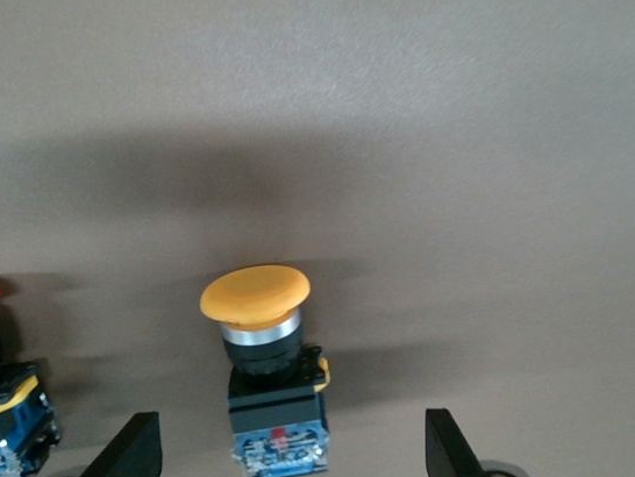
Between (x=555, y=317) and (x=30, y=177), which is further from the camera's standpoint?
(x=555, y=317)

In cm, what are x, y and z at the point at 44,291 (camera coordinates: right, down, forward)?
(-10.7, 2.1, 17.6)

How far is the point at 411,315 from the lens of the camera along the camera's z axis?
18.9 cm

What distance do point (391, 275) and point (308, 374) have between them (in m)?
0.052

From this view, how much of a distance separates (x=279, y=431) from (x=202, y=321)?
0.053 m

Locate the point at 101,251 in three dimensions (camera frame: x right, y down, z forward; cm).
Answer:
(-8.3, 0.5, 17.4)

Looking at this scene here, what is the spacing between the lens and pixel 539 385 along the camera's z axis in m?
0.201

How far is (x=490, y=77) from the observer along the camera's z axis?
16.8 cm

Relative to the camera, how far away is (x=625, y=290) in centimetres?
19.2

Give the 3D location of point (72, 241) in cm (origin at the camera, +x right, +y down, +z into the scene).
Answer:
(-9.4, 0.1, 17.2)

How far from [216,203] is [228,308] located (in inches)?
1.64

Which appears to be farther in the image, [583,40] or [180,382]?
[180,382]

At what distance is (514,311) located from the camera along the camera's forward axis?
192 mm

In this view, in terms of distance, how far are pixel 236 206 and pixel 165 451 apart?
0.116 meters

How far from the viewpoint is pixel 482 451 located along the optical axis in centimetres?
20.9

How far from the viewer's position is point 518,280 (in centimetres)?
18.8

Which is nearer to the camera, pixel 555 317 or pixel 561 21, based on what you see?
pixel 561 21

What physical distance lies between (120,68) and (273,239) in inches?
3.20

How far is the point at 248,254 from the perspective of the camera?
0.179 metres

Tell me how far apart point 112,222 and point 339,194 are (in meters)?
0.087

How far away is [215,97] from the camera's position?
0.163 meters
